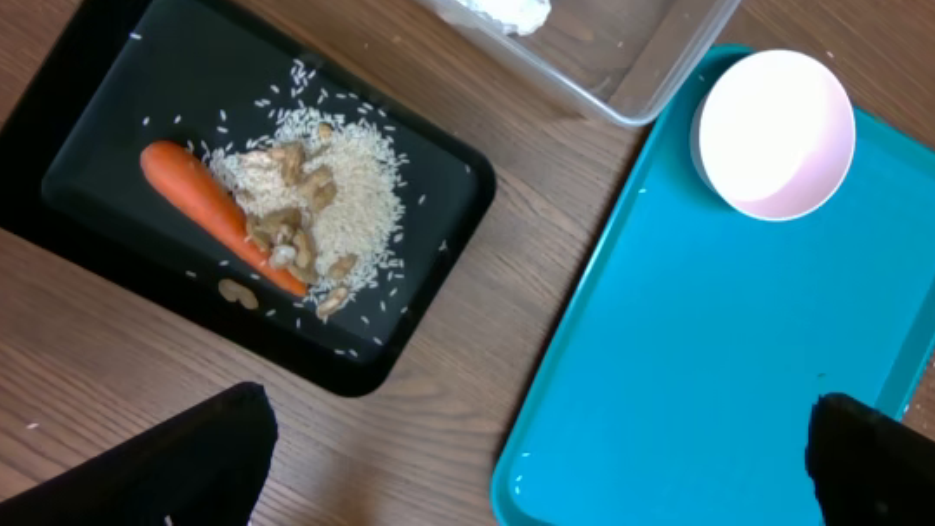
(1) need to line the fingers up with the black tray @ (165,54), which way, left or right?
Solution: left
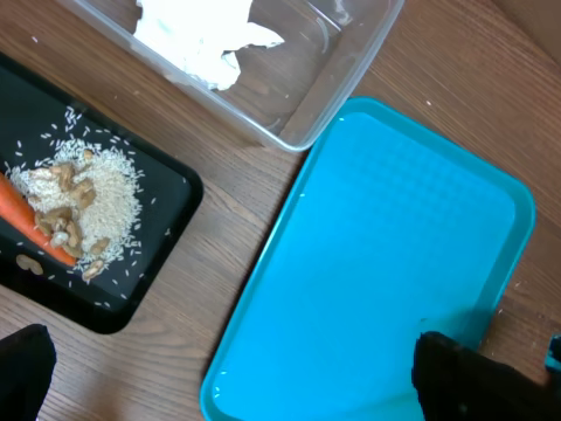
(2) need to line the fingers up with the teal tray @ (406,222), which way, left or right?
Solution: right
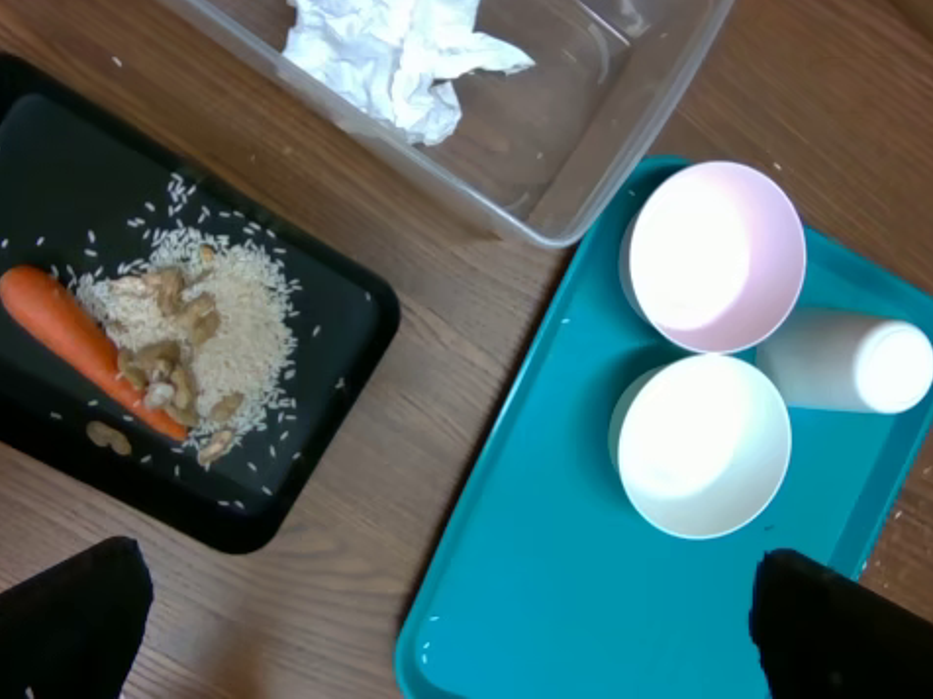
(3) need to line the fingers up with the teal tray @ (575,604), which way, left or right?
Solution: right
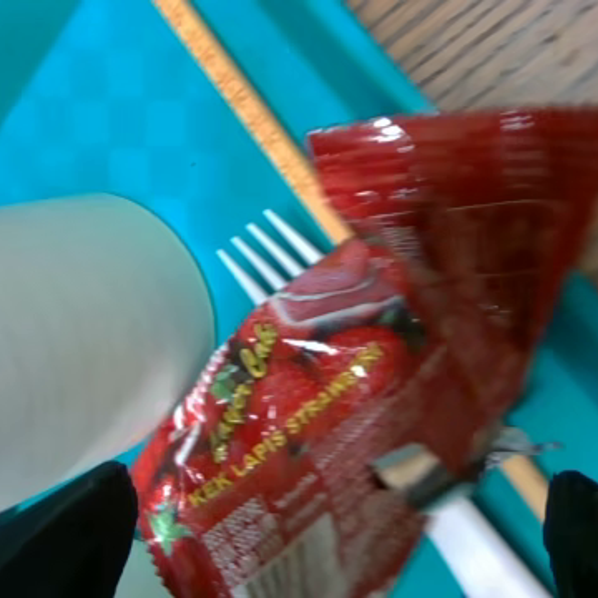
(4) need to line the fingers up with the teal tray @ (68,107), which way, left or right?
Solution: left
